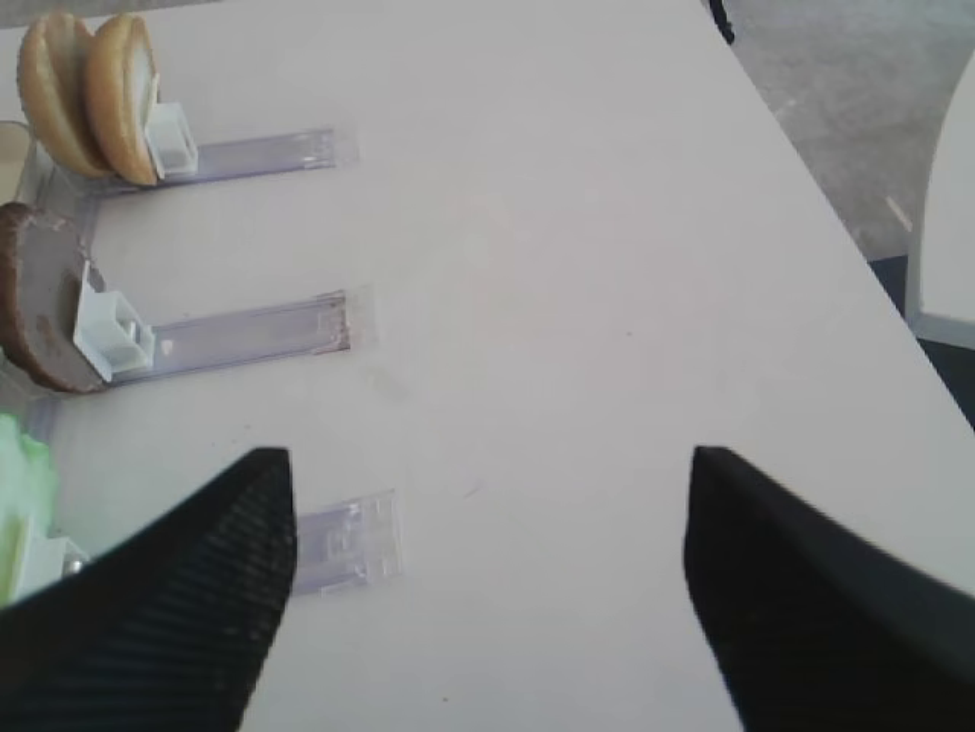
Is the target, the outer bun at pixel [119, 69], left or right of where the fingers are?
left

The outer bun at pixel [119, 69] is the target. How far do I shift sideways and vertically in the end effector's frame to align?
left 19.9 cm, up 5.6 cm

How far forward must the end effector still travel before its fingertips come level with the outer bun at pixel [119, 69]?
32.9 cm

